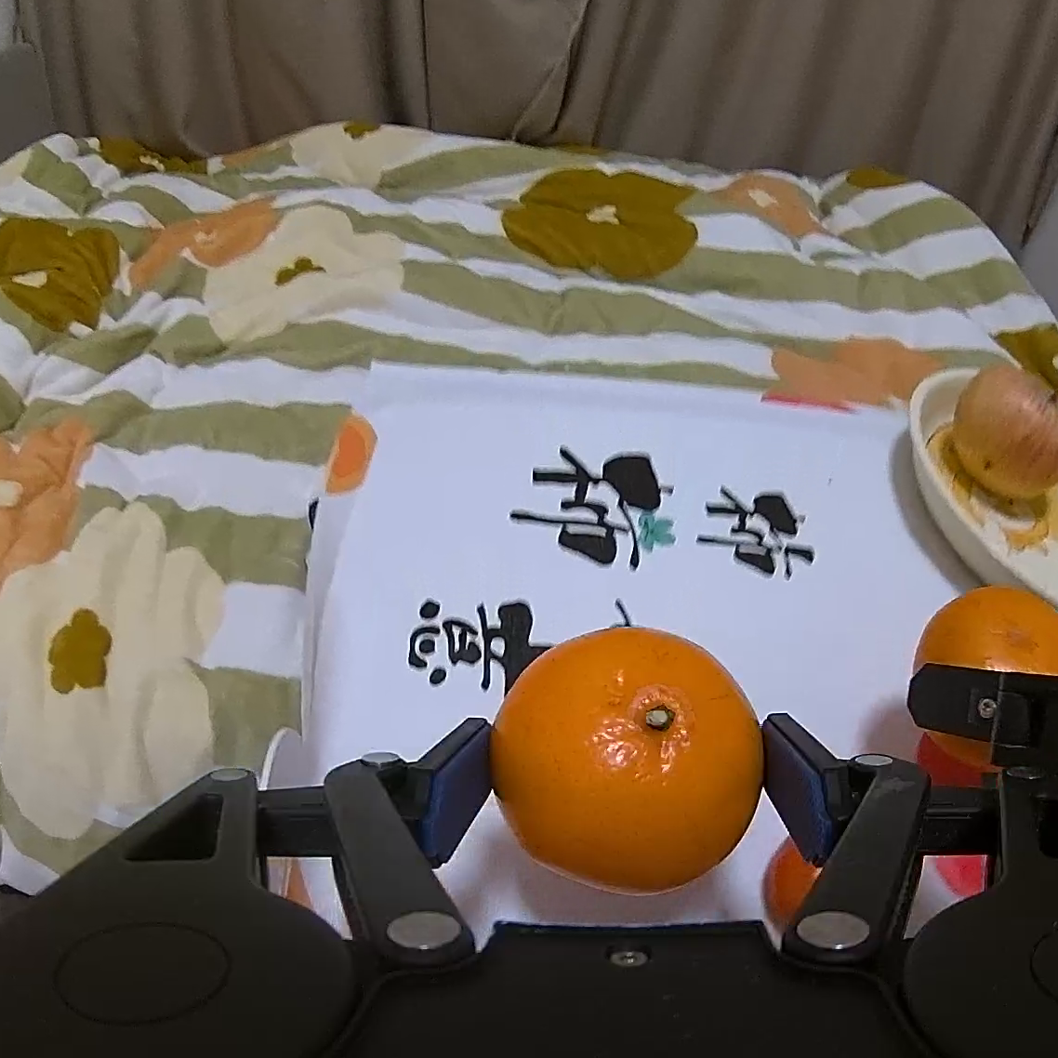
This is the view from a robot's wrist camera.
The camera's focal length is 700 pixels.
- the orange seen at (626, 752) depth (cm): 12.6
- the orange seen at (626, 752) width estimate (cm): 5.6
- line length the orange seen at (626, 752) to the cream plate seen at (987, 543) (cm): 22.2
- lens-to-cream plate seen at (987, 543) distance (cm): 27.5
